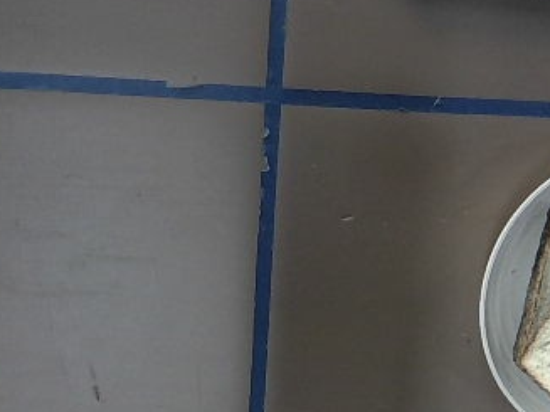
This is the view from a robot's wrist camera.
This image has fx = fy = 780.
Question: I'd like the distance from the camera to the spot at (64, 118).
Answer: 0.475 m

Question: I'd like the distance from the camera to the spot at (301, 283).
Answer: 0.496 m

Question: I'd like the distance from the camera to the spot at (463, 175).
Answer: 0.490 m

